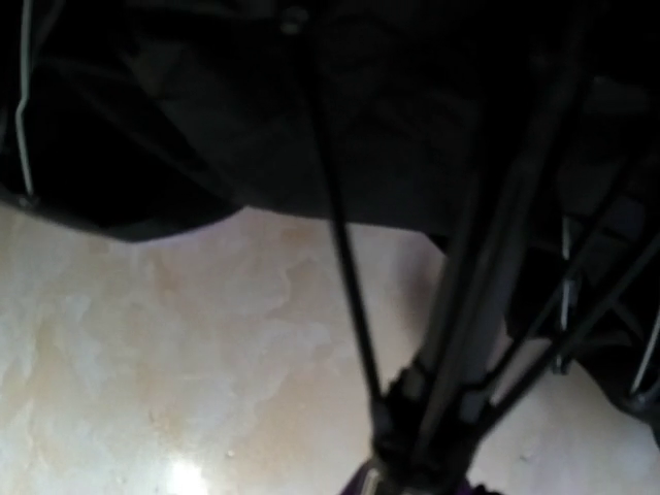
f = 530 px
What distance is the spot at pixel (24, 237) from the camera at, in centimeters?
19.9cm
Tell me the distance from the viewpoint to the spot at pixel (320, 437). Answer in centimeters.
16.7cm
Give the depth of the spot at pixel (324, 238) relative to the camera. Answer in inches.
6.9in
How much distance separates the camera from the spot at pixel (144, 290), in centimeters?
18.5cm
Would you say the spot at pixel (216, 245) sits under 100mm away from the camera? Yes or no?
no
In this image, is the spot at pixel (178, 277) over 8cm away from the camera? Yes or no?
yes
